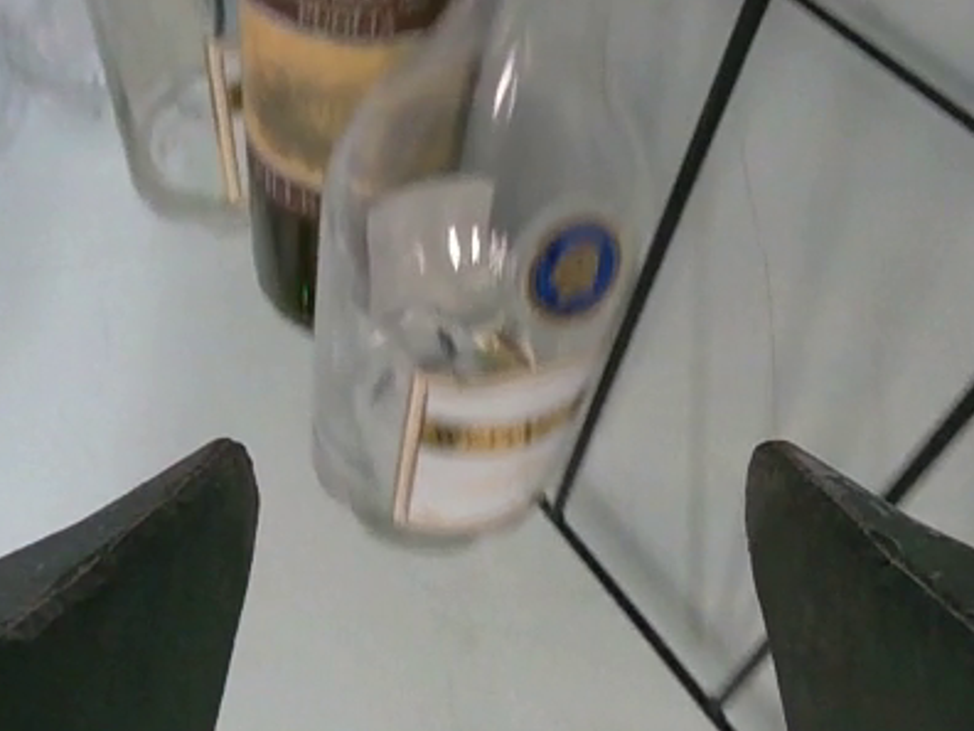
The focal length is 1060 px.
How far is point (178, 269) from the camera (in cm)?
50.7
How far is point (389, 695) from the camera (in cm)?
41.2
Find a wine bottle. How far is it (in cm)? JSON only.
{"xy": [488, 180], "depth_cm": 25.6}
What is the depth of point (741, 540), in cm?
36.1
